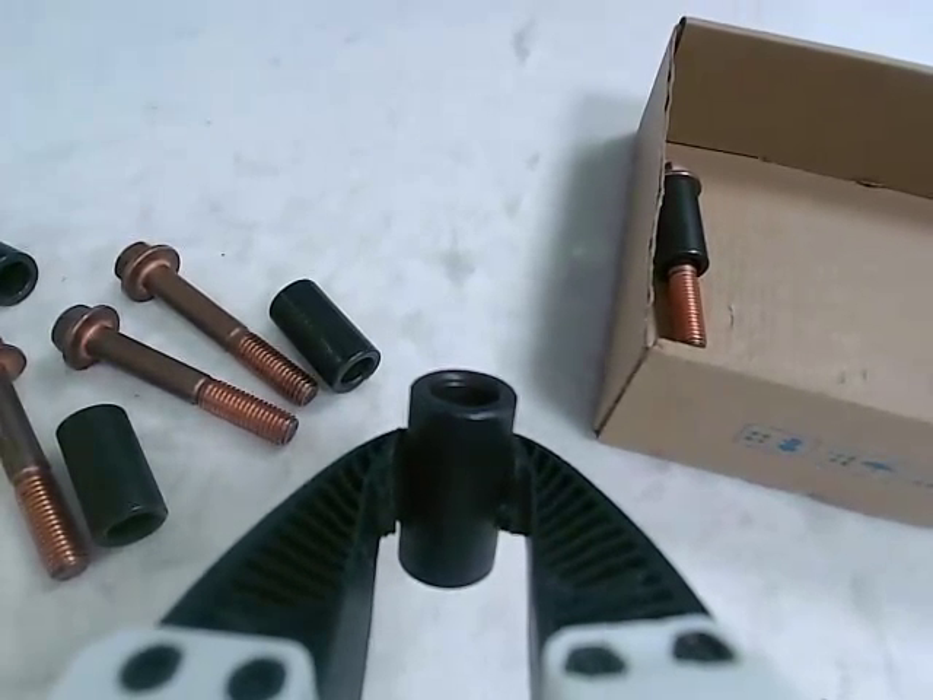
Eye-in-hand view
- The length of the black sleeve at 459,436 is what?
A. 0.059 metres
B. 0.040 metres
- B
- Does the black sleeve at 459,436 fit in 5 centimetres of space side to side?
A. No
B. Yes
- B
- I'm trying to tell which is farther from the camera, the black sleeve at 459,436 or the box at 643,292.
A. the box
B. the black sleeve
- A
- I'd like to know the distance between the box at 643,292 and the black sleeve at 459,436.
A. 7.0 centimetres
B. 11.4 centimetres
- A
